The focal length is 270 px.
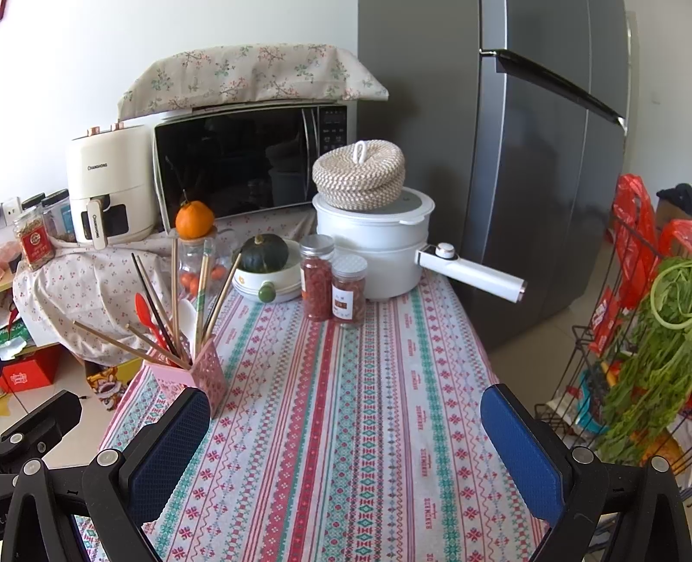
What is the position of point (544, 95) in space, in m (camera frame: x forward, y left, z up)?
(0.522, -0.451, 0.447)

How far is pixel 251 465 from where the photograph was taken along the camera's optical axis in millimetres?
332

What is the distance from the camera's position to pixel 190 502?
27.5 centimetres

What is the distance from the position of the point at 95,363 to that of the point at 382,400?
77.3cm

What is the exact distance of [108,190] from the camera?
0.559m

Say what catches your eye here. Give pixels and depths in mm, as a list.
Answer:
- grey refrigerator (519, 151): 567 mm
- dark green squash (264, 253): 594 mm
- holder (190, 374): 334 mm
- long handle (475, 272): 530 mm
- woven round basket (359, 175): 491 mm
- white bowl (270, 283): 570 mm

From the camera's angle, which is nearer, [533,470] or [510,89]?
[533,470]

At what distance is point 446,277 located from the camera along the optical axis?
0.715 m

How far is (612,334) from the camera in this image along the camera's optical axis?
303 mm

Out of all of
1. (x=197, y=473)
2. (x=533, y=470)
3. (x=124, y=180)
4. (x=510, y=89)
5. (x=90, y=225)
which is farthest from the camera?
(x=124, y=180)

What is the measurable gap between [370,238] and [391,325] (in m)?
0.161

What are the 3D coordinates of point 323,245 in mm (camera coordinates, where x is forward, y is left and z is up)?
(512, 39, 73)

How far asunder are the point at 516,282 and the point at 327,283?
32.9 cm

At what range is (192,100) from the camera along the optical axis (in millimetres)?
495

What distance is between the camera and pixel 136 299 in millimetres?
349

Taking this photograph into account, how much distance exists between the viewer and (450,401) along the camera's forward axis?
16.60 inches

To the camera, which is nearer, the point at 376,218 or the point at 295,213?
the point at 376,218

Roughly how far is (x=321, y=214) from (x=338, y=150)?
0.465 feet
